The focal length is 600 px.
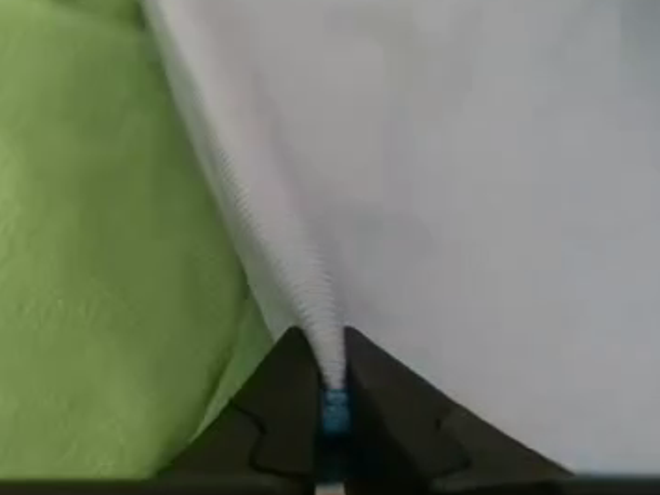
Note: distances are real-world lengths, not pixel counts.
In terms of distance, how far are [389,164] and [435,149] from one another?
17 millimetres

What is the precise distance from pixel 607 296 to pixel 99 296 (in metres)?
0.151

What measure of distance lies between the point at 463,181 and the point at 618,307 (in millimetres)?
61

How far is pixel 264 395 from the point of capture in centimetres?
7.7

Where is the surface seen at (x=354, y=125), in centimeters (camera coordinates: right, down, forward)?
(0.7, -3.7, 18.7)

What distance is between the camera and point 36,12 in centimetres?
14.0

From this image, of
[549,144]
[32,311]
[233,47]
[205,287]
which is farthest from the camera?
[549,144]

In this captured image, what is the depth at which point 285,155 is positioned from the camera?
0.578 feet

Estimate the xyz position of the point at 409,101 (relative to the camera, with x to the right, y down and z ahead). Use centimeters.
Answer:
(2.5, -4.6, 19.5)

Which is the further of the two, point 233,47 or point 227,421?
point 233,47

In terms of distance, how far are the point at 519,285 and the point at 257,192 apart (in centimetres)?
9.5

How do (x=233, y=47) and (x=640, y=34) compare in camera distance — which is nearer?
(x=233, y=47)

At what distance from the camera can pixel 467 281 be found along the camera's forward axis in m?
0.185

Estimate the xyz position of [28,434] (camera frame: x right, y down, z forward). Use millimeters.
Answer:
(-61, 38, 115)

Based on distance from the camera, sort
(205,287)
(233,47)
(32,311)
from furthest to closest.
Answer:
(233,47) → (205,287) → (32,311)

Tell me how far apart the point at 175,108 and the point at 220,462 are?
11.5 cm

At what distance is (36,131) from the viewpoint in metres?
0.127

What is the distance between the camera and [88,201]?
5.10 inches

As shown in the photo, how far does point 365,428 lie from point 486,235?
12.2 cm

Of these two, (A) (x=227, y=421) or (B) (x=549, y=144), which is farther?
(B) (x=549, y=144)

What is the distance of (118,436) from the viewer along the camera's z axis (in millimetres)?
121

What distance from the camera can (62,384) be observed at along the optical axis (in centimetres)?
11.9

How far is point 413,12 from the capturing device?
0.202 m
